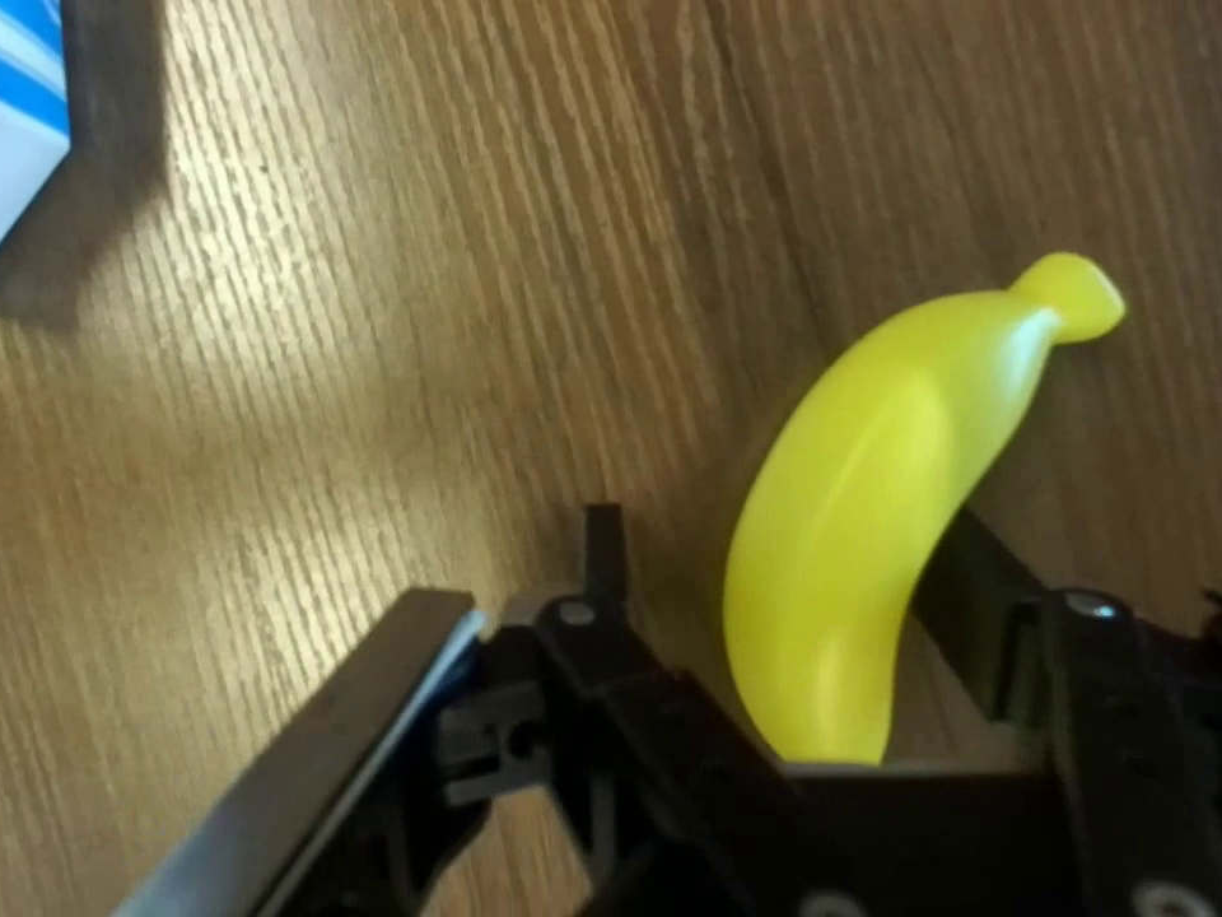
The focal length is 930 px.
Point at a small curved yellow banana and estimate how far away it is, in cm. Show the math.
Position in the image: (904, 422)
Edges: (759, 726), (997, 290)
Size in the image = √((997 - 759)² + (726 - 290)²) = 497 px
Actual size ≈ 8.5 cm
Distance = focal length × actual size / size in the image = 930 × 8.5 / 497 = 15.9 cm
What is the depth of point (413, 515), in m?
0.178
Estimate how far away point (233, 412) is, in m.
0.175
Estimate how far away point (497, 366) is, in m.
0.179
